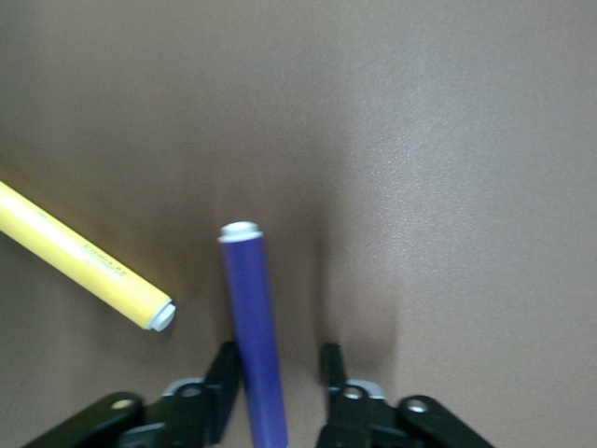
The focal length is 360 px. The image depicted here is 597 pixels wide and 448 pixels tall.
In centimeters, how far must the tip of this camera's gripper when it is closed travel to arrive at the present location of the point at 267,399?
2.6

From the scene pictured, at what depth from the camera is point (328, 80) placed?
13.7cm

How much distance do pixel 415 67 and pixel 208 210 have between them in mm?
97

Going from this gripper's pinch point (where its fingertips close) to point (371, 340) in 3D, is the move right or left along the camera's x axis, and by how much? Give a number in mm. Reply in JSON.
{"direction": "right", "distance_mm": 39}

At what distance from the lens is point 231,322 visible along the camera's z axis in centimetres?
15.1

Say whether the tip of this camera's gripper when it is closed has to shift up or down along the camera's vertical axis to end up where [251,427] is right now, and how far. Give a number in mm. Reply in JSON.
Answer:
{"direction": "down", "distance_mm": 19}

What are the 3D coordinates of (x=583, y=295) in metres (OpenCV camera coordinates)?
(0.113, 0.027, 0.144)

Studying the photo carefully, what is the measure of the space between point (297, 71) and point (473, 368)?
0.139 metres

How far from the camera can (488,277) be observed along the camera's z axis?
14.4 cm

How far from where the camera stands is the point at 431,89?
0.136 metres

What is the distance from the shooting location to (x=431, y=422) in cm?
10.0

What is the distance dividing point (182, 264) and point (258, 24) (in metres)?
0.098

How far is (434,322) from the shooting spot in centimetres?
14.7

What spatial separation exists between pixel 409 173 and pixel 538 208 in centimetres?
5.2

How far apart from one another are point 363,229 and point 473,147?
0.172 feet

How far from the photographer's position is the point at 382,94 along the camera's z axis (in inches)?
5.39

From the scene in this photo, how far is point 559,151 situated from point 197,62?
0.143m

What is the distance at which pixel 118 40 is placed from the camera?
0.138 meters

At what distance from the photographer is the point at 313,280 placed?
0.147 m

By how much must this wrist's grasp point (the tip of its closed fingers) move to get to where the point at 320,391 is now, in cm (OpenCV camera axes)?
(1.8, 0.7, -1.1)

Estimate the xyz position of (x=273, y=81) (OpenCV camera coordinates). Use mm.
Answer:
(-11, -56, 138)

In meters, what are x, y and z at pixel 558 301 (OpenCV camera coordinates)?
(0.104, 0.030, 0.144)
